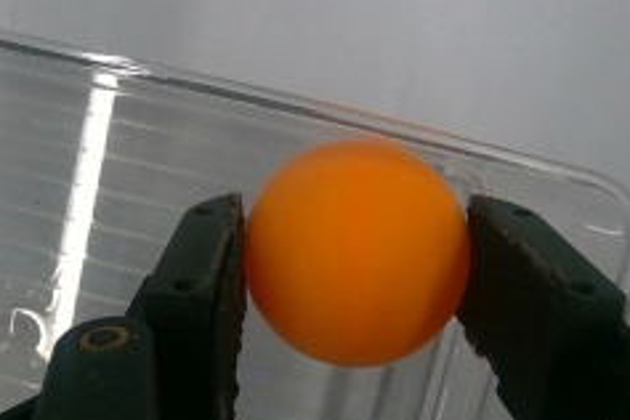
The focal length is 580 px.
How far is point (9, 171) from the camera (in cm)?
17.5
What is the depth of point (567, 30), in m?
0.17
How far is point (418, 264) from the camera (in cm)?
8.1
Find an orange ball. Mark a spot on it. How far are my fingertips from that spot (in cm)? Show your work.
Where the fingertips would meet: pixel (354, 243), depth ≈ 11.4 cm
Orange ball: pixel (357, 240), depth ≈ 8.1 cm
Forward = object depth − fingertip depth = 8.1 − 11.4 = -3.3 cm
Right of the fingertips ≈ -0.2 cm
Down from the fingertips ≈ -0.2 cm
Distance = √(forward² + right² + down²) = √((-3.3)² + (-0.2)² + (-0.2)²) = 3.3 cm
